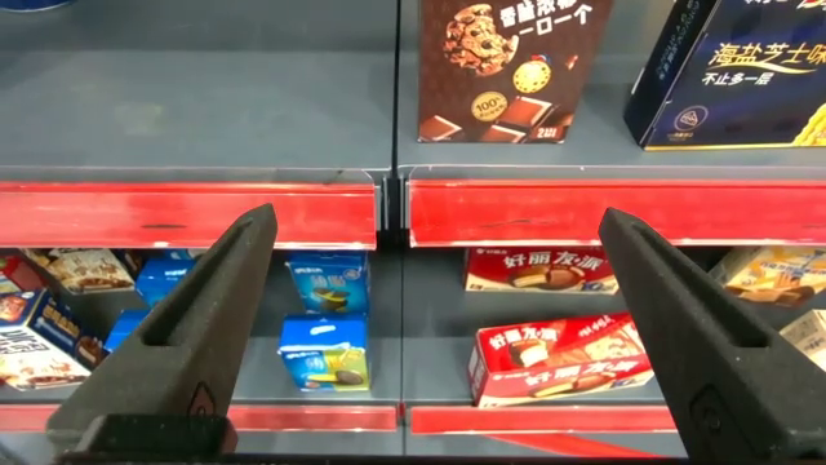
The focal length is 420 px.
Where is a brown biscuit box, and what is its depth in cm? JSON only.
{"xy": [509, 49], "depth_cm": 21.9}
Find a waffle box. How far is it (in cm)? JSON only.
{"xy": [555, 359], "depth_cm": 49.6}
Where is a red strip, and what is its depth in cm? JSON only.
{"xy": [61, 215], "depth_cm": 25.0}
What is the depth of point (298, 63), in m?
0.325
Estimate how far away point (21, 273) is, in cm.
57.0
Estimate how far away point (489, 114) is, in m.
0.249
